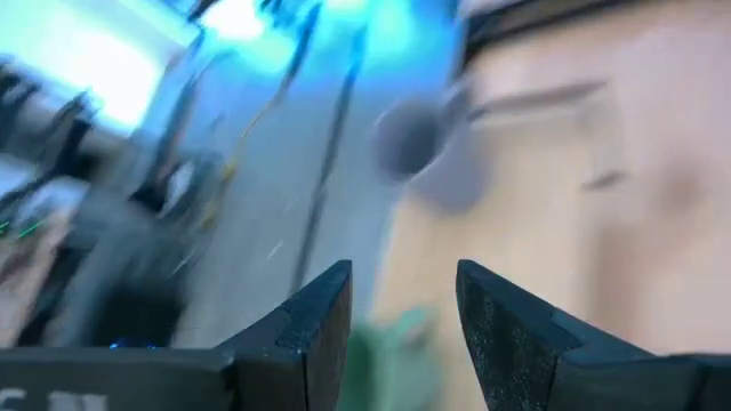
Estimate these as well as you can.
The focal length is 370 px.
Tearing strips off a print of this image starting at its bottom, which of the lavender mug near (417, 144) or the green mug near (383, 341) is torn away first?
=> the green mug
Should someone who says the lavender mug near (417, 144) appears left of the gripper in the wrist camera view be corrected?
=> yes
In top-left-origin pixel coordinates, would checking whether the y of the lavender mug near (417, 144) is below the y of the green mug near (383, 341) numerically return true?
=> yes
